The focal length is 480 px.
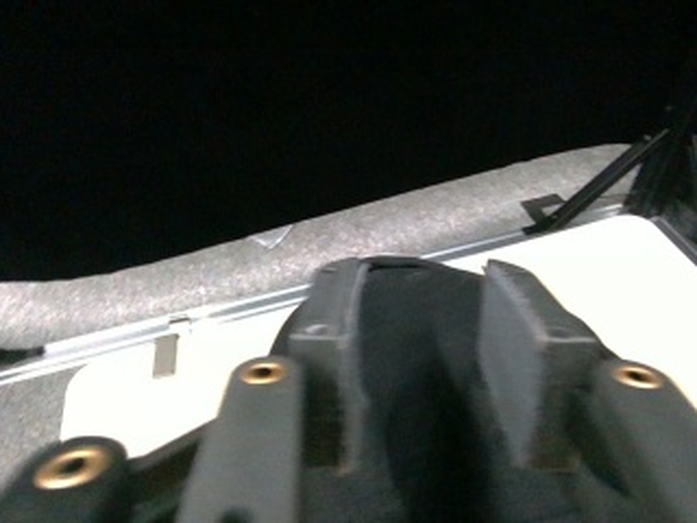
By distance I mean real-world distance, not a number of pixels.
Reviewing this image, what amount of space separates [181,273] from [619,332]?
118.4 cm

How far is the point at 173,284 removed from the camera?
1.335 metres

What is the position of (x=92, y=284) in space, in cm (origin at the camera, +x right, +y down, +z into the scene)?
(-72.0, 6.5, 137.3)

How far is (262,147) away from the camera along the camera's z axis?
105.5cm

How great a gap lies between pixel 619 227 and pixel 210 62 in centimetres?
75.7

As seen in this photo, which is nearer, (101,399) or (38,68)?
(101,399)

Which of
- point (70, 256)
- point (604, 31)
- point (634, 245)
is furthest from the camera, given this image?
point (70, 256)

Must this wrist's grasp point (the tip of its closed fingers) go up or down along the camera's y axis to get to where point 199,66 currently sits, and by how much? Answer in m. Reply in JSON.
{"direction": "up", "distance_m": 0.369}

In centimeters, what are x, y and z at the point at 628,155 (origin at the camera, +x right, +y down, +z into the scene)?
(74.4, -28.1, 121.3)

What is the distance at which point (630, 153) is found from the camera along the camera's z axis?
1213 millimetres

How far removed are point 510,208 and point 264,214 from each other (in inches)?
28.57

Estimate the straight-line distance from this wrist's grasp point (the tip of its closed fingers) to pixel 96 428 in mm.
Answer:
392

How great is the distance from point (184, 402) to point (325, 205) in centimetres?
85.9

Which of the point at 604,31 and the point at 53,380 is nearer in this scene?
the point at 604,31

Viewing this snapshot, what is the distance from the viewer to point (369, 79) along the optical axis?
100.1 centimetres

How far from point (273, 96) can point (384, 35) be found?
254 mm

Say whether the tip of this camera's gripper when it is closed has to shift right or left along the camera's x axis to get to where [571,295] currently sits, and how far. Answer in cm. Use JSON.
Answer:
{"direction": "right", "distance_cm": 19.9}

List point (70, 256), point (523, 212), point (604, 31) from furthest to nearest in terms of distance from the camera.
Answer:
1. point (523, 212)
2. point (70, 256)
3. point (604, 31)

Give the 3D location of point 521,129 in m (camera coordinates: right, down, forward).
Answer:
(0.447, -0.340, 1.195)

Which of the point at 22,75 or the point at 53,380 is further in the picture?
the point at 53,380

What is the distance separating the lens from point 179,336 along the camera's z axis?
1.501 feet

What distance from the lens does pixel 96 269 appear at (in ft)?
3.900

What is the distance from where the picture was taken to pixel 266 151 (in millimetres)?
1065

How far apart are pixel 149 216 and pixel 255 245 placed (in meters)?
0.342

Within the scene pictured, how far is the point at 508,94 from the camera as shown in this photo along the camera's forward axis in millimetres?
1107

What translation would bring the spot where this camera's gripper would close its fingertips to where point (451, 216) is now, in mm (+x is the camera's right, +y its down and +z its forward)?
(294, -139, 1281)

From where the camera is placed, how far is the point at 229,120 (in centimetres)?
99.0
